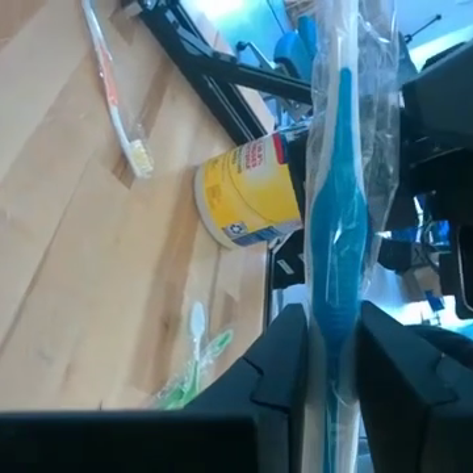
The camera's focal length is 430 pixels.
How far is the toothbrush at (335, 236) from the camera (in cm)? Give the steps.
Physical size ~ 1.3 cm
Endpoints: (308, 236), (368, 236)
Size in the image = 368 - 308 = 60 px
Depth = focal length * physical size / size in the image = 430 * 1.3 / 60 = 9.3 cm
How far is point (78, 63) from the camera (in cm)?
35.3
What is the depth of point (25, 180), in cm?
27.8
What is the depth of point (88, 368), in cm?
28.1
